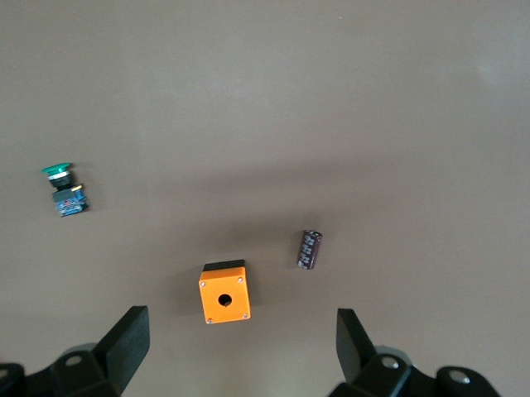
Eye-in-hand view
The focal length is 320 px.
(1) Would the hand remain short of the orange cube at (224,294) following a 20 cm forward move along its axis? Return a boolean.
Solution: true
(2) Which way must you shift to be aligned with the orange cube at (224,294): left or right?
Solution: left
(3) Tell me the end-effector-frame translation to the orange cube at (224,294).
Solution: left by 5.6 cm, down by 13.6 cm, forward by 34.4 cm
